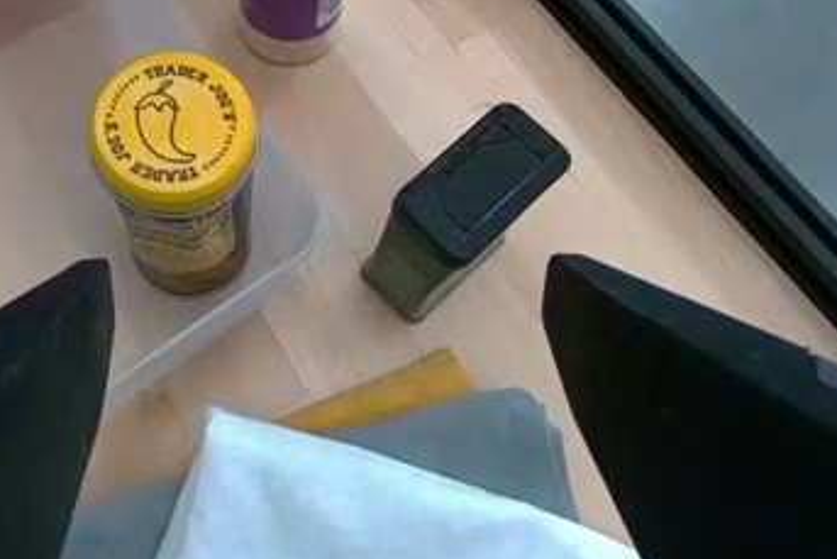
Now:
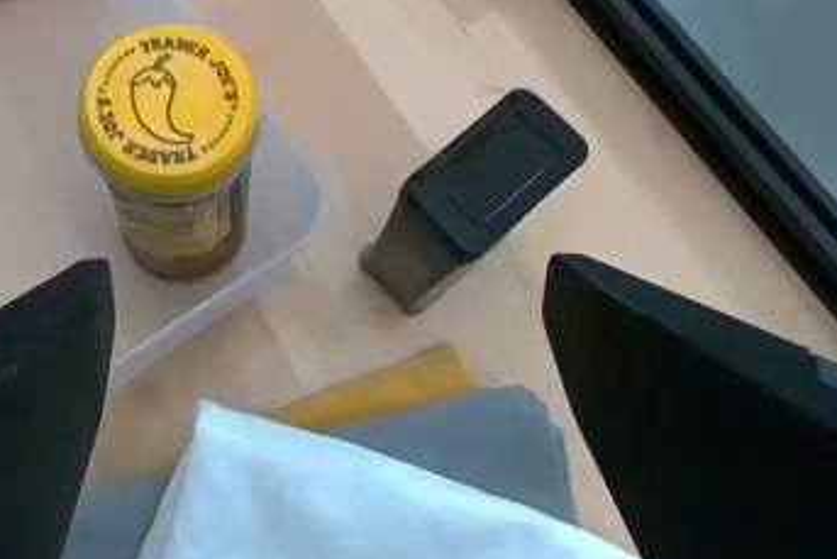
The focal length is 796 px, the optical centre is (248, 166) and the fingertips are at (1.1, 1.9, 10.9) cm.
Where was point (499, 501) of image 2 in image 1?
[500, 500]
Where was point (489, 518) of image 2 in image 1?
[492, 517]
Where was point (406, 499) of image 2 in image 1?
[411, 500]
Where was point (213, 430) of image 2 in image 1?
[223, 437]
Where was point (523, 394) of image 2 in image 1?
[520, 396]
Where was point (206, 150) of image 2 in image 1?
[207, 167]
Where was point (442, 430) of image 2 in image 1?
[444, 433]
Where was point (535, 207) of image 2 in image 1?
[522, 214]
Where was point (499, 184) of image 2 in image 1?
[487, 193]
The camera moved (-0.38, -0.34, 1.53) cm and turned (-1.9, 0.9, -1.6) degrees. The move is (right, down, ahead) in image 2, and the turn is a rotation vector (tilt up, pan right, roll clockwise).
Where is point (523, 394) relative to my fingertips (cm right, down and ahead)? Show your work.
In image 1: (520, 396)
Lens distortion: small
With the camera's turn undone = (520, 396) rotated by (1.9, -0.9, 1.6) degrees = (498, 374)
Parallax in x = 498 − 523 = -25 px
Pixels from centre = 498 − 248 = 250 px
Depth = (focal length × move right − pixels from centre × move ahead) / parallax = (796 × (-0.38) − 250 × 1.53) / (-25) = (-302.48 − 382.5) / (-25) = -684.98 / (-25) = 27.4 cm
Right of the camera = (x − centre x) × depth / focal length = (523 − 248) × 27.4 / 796 = 9.5 cm
Down from the camera = (y − centre y) × depth / focal length = (394 − 166) × 27.4 / 796 = 7.8 cm
Offset = (right, down, depth) − fingertips = (9.5, 7.8, 27.4) − (1.1, 1.9, 10.9) = (8.4, 5.9, 16.5) cm
Would closing now pinch that exact spot? no
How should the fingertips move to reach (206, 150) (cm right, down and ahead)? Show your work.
In image 1: (207, 167)
Lens distortion: small
With the camera's turn undone = (207, 167) rotated by (1.9, -0.9, 1.6) degrees = (195, 139)
Parallax in x = 195 − 206 = -11 px
Pixels from centre = 195 − 248 = -53 px
Depth = (focal length × move right − pixels from centre × move ahead) / parallax = (796 × (-0.38) − (-53) × 1.53) / (-11) = (-302.48 − (-81.09)) / (-11) = -221.39 / (-11) = 20.1 cm
Right of the camera = (x − centre x) × depth / focal length = (206 − 248) × 20.1 / 796 = -1.1 cm
Down from the camera = (y − centre y) × depth / focal length = (150 − 166) × 20.1 / 796 = -0.4 cm
Offset = (right, down, depth) − fingertips = (-1.1, -0.4, 20.1) − (1.1, 1.9, 10.9) = (-2.2, -2.3, 9.2) cm
Would closing now pinch that exact spot? no
